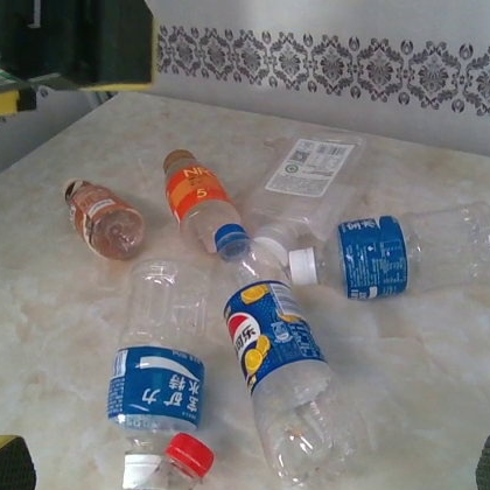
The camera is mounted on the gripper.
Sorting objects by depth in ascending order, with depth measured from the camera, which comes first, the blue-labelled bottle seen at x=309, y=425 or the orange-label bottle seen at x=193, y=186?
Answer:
the blue-labelled bottle
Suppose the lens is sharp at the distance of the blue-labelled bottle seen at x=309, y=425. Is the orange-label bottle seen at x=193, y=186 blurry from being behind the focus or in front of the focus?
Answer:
behind the focus
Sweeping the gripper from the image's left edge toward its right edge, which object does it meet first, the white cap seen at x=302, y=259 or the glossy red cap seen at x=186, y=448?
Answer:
the glossy red cap
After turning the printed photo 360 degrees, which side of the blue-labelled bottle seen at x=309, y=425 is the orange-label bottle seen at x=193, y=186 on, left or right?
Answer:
left
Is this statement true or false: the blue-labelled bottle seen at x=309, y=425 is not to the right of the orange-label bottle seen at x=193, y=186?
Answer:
false
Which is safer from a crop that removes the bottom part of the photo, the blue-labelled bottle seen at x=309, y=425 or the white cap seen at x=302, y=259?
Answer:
the white cap
